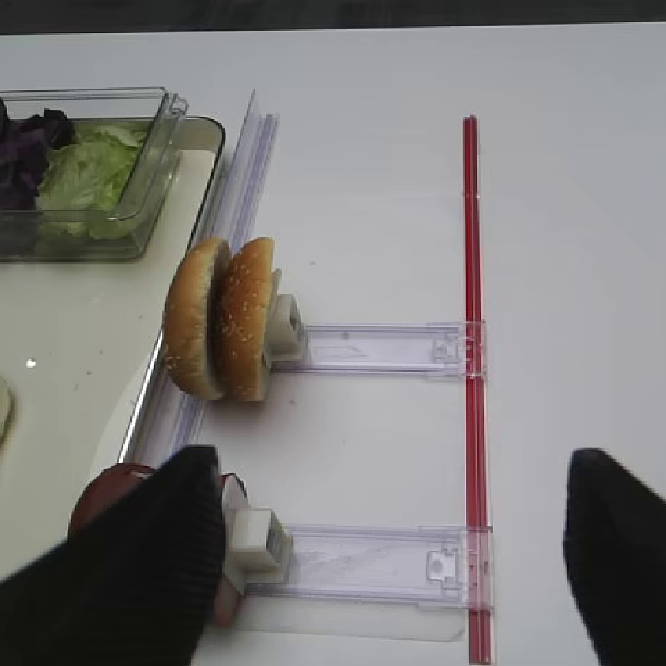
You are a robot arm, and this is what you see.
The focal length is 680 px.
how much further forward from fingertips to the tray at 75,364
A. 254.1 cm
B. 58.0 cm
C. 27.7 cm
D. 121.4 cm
C.
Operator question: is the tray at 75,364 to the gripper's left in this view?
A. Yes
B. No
A.
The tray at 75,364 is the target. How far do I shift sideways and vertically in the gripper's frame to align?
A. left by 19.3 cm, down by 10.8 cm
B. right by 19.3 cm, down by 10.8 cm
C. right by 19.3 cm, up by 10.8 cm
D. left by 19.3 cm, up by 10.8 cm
A.
